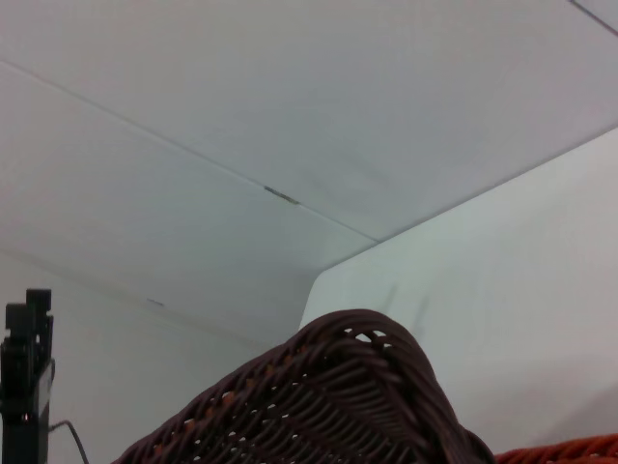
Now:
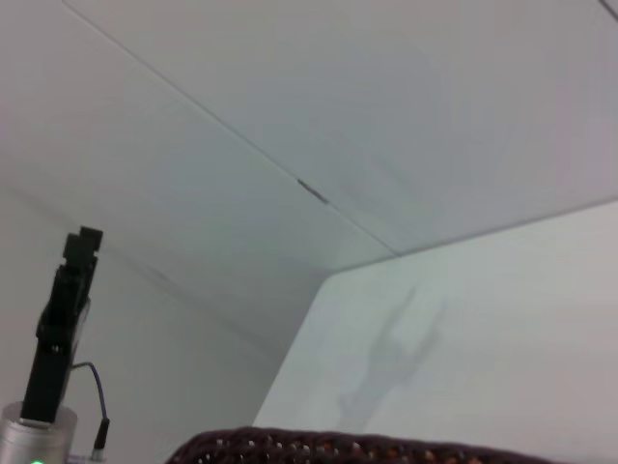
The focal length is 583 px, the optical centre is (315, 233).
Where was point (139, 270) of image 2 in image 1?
[135, 302]
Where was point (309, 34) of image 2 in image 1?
[239, 40]
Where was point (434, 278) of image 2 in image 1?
[416, 259]
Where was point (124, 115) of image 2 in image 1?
[82, 153]
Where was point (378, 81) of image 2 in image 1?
[316, 75]
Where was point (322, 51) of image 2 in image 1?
[255, 55]
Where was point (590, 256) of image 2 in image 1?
[558, 211]
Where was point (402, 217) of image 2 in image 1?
[374, 205]
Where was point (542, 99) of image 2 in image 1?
[478, 63]
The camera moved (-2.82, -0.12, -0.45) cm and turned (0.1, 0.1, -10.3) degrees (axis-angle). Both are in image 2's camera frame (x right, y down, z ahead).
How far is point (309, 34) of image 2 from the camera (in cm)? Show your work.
In image 1: (239, 40)
Lens distortion: small
With the camera's turn undone = (239, 40) rotated by (-0.1, -0.1, 10.3) degrees = (274, 31)
Parallax in x = 274 − 309 = -35 px
Pixels from centre = 274 − 315 = -41 px
Depth = (focal length × move right − pixels from centre × move ahead) / parallax = (583 × (-2.82) − (-41) × (-0.45)) / (-35) = (-1644.06 − 18.45) / (-35) = -1662.51 / (-35) = 47.5 cm
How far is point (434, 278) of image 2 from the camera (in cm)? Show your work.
In image 1: (416, 259)
Lens distortion: small
With the camera's turn undone = (416, 259) rotated by (-0.1, -0.1, 10.3) degrees = (409, 278)
Parallax in x = 409 − 434 = -25 px
Pixels from centre = 409 − 315 = 94 px
Depth = (focal length × move right − pixels from centre × move ahead) / parallax = (583 × (-2.82) − 94 × (-0.45)) / (-25) = (-1644.06 − (-42.3)) / (-25) = -1601.76 / (-25) = 64.1 cm
